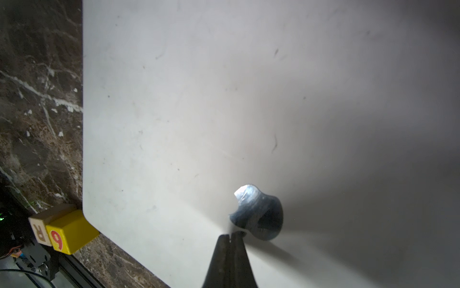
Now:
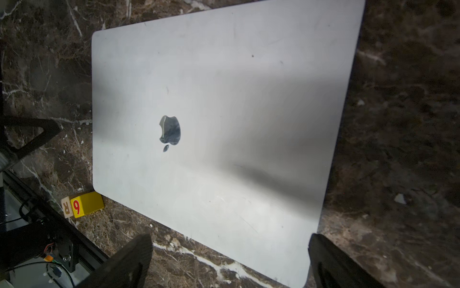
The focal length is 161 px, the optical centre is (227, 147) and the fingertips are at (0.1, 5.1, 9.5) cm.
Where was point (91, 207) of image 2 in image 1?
[80, 242]
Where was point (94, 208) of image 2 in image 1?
[85, 242]
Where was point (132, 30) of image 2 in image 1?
out of view
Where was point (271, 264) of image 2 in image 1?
out of view
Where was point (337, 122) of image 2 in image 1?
out of view
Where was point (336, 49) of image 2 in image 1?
out of view
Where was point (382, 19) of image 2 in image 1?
out of view
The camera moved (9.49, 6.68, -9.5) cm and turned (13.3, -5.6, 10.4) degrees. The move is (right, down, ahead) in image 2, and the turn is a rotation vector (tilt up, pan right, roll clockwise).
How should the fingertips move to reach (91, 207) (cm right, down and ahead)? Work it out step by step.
Match in image 1: (80, 242)
Lens distortion: small
With the camera's turn undone = (80, 242) rotated by (-13.3, 5.6, -10.4) degrees = (105, 319)
Shift in y = 319 - 207 = 112 px
Pixels from centre = 319 - 147 = 172 px
Depth = (focal length × move down - pixels from centre × move ahead) / shift = (161 × 6.68 - 172 × (-9.5)) / 112 = (1075.48 - (-1634)) / 112 = 2709.48 / 112 = 24.2 cm
Right of the camera ≈ -20.5 cm
Down from the camera ≈ 8.4 cm
From the fingertips = (right, down, depth) - fingertips = (-20.5, 8.4, 24.2) - (0.1, 5.1, 9.5) = (-20.6, 3.3, 14.7) cm
Is that point where the fingertips would close? no
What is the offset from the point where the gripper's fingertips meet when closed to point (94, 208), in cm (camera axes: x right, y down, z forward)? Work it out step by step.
Match in image 1: (85, 242)
Lens distortion: small
With the camera's turn undone = (85, 242) rotated by (-13.3, 5.6, -10.4) degrees = (111, 318)
Shift in y = 318 - 208 = 110 px
Pixels from centre = 318 - 147 = 171 px
Depth = (focal length × move down - pixels from centre × move ahead) / shift = (161 × 6.68 - 171 × (-9.5)) / 110 = (1075.48 - (-1624.5)) / 110 = 2699.98 / 110 = 24.5 cm
Right of the camera ≈ -20.3 cm
Down from the camera ≈ 8.6 cm
From the fingertips = (right, down, depth) - fingertips = (-20.3, 8.6, 24.5) - (0.1, 5.1, 9.5) = (-20.4, 3.5, 15.0) cm
Is that point where the fingertips would close? no
